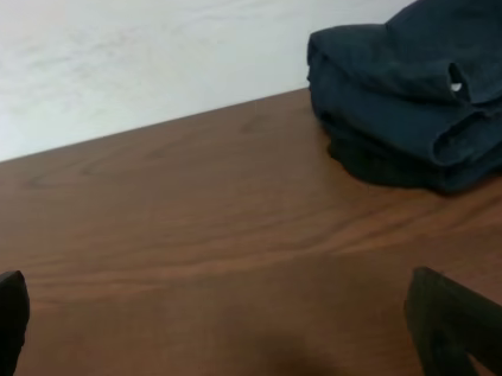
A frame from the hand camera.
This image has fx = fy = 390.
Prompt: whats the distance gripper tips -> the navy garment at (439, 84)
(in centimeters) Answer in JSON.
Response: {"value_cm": 27.9}

